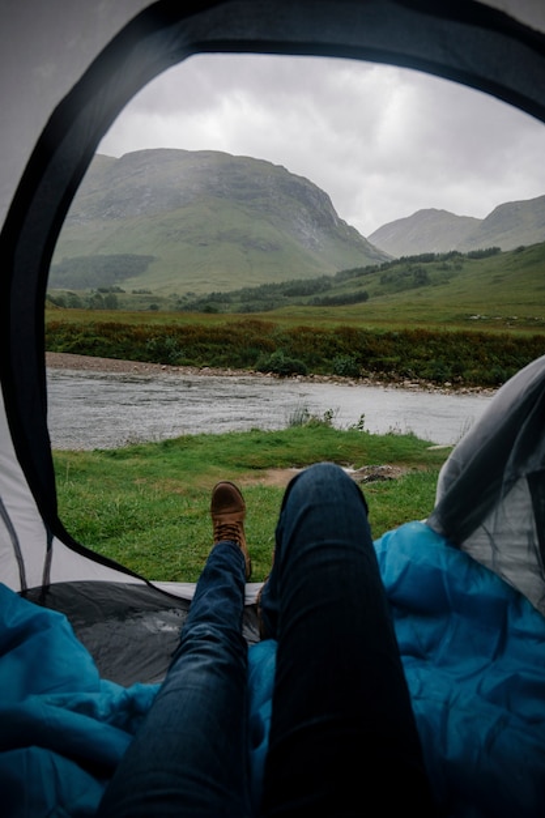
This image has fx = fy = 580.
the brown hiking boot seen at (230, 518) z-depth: 1.430 m
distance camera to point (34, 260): 1.242 m
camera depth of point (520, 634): 1.071 m
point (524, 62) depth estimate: 1.072 m
